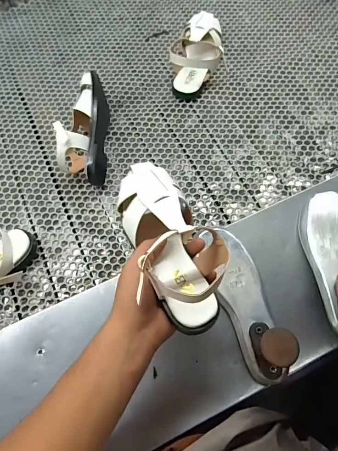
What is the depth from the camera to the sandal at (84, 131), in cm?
64.2
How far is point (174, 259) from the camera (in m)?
0.38
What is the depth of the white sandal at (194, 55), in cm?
74.3
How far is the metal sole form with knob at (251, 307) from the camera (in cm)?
47.6
